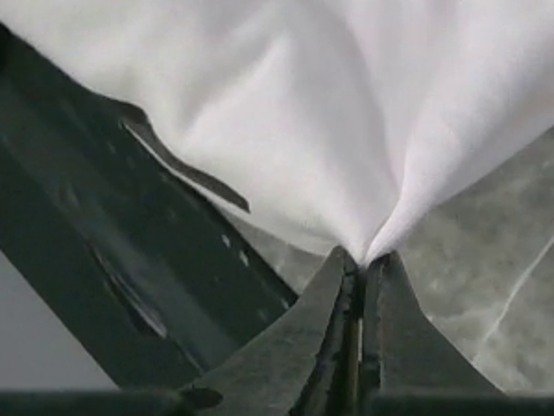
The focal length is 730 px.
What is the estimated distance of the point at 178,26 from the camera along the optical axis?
0.540 feet

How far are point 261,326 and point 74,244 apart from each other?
11.0cm

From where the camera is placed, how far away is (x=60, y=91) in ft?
1.17

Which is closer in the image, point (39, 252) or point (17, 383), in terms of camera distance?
point (39, 252)

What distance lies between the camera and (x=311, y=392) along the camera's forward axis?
78 millimetres

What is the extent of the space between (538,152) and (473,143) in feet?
0.27

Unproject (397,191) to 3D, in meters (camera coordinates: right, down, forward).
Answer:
(0.025, -0.003, 0.149)

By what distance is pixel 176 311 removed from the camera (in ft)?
1.14

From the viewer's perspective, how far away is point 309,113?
15.4 centimetres

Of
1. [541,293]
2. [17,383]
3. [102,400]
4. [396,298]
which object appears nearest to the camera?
[102,400]

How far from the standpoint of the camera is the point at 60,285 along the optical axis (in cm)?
39.0

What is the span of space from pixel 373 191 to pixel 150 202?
0.682 ft

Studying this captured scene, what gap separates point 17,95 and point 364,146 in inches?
10.48

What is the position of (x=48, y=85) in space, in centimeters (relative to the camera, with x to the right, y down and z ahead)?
(-10.6, -5.8, 36.0)

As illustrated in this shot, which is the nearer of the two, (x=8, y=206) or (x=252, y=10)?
(x=252, y=10)

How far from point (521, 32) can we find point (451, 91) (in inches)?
1.01

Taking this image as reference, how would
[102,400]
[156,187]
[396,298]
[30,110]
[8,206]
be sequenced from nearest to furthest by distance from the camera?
[102,400] → [396,298] → [156,187] → [30,110] → [8,206]

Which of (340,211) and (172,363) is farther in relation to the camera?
(172,363)

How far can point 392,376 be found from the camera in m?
0.08

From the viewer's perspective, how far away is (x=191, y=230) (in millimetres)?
331

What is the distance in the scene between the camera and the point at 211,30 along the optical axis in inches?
6.46

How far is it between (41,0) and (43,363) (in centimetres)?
29.7

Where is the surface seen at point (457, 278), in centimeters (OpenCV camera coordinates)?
(6.6, 2.6, 26.0)
